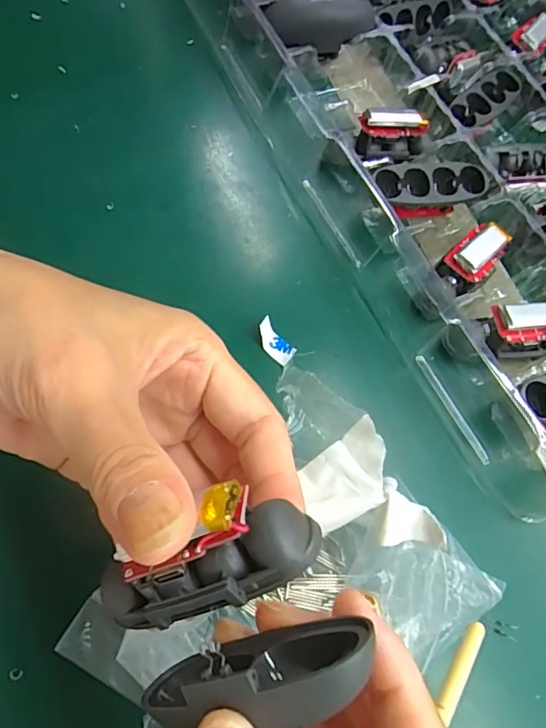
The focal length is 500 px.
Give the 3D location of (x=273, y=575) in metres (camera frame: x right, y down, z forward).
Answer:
(0.000, 0.051, 0.121)

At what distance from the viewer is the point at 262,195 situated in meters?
0.282

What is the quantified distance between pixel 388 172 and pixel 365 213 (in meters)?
0.028

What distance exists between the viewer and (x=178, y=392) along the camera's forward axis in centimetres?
16.6

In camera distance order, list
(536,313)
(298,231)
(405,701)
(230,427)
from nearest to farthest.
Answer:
(405,701) → (230,427) → (536,313) → (298,231)

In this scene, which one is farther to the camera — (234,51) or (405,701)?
(234,51)

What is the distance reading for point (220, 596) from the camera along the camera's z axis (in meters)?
0.121

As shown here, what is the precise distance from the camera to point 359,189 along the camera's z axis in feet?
0.931

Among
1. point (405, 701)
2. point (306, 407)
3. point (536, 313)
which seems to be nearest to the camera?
point (405, 701)

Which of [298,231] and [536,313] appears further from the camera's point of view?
[298,231]

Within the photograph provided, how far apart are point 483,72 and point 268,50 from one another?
0.132m

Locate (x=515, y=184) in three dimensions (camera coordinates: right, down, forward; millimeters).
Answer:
(137, -102, 284)

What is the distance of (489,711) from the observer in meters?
0.201

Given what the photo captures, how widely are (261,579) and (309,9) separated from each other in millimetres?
305

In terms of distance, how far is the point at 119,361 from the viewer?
141 millimetres

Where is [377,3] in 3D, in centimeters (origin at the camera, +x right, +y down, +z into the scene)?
(7.0, -24.0, 33.4)

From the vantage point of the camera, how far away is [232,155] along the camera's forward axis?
0.290 m

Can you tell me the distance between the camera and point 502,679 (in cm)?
20.6

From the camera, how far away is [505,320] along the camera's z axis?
238mm

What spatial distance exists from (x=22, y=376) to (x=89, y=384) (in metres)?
0.018

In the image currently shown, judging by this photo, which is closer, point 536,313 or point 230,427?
point 230,427

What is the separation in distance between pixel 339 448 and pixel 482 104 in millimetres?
231

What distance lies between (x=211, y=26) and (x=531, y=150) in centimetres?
20.2
